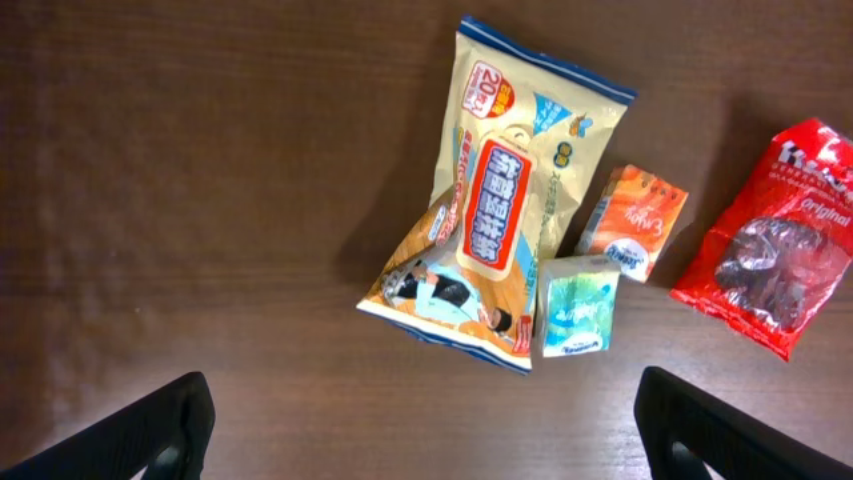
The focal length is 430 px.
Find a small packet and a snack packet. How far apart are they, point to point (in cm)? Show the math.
Small packet: at (637, 208), depth ~ 31.7 cm
Snack packet: at (535, 112), depth ~ 30.3 cm
Offset in the image plane ~ 10.3 cm
Depth offset = 31.7 - 30.3 = 1.4 cm
Straight-line distance = sqrt(offset in the image plane**2 + depth offset**2) = sqrt(10.3**2 + 1.4**2) = 10.4 cm
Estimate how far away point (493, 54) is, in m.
0.30
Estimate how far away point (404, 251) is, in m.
0.30
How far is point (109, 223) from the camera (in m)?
0.31
